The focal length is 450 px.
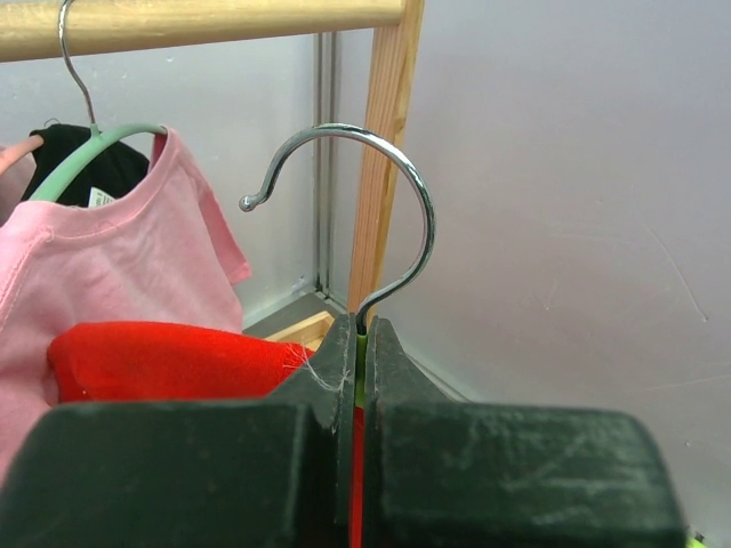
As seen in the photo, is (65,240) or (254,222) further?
(254,222)

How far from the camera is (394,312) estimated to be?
861mm

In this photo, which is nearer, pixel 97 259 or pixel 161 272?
pixel 97 259

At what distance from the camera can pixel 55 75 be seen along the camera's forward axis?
459mm

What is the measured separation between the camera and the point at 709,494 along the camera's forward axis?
562 millimetres

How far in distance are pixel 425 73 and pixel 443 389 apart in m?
0.515

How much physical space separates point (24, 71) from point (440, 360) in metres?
0.707

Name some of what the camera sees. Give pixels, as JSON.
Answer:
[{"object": "metal hook", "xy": [427, 216]}]

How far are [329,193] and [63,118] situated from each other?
0.434 meters

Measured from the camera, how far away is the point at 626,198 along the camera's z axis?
483 millimetres

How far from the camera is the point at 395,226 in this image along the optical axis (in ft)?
2.493

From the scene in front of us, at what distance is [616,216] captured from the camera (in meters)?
0.499

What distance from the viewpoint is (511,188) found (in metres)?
0.576

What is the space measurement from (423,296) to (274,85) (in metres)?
0.414

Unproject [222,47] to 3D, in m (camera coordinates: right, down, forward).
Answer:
(-0.184, -0.293, 0.570)

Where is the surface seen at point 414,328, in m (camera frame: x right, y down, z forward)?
(0.090, 0.098, 0.838)

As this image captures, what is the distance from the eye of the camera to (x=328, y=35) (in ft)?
2.144
